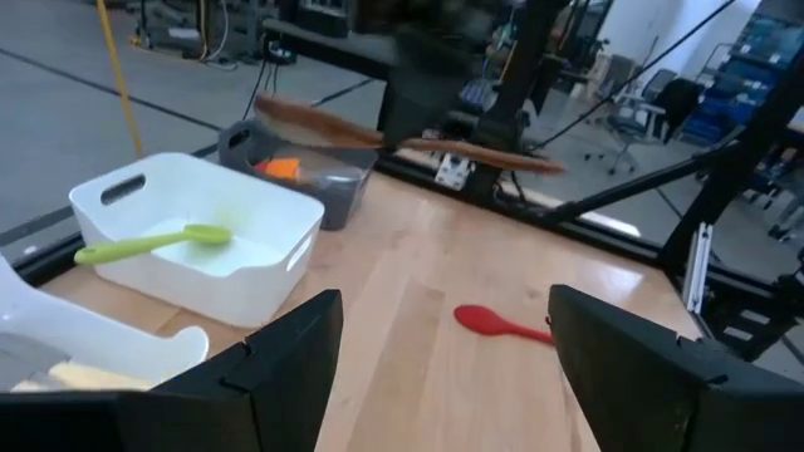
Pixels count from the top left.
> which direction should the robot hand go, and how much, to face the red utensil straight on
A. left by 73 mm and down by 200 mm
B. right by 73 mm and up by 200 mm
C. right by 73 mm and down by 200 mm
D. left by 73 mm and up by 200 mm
C.
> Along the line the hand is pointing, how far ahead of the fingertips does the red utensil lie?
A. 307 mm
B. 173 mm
A.
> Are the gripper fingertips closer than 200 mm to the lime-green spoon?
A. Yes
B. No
B.
